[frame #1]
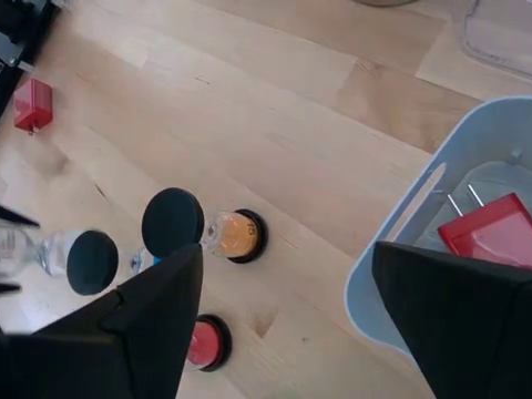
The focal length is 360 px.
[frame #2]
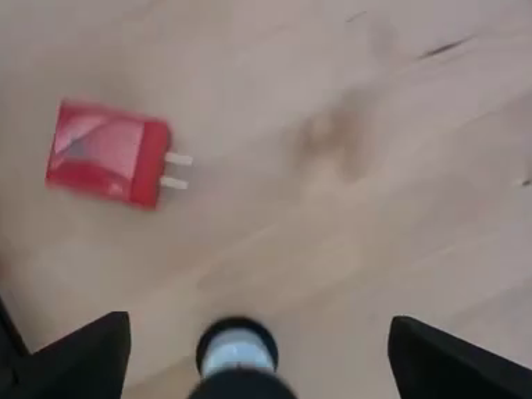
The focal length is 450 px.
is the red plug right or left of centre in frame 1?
left

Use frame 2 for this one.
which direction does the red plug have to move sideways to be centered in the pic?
right

